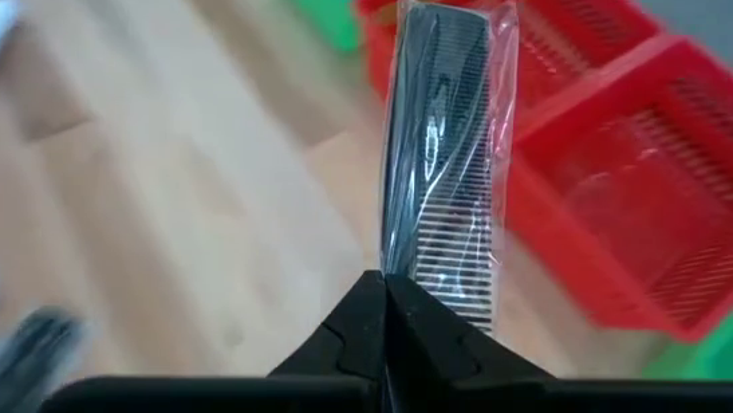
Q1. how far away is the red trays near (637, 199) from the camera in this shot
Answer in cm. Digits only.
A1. 27.1

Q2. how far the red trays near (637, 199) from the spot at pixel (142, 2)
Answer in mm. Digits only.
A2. 351

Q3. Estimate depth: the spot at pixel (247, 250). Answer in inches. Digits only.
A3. 9.0

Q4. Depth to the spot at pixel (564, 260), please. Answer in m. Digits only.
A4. 0.221

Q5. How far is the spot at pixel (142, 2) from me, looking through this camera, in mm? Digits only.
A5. 298

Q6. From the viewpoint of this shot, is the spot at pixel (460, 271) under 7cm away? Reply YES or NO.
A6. NO

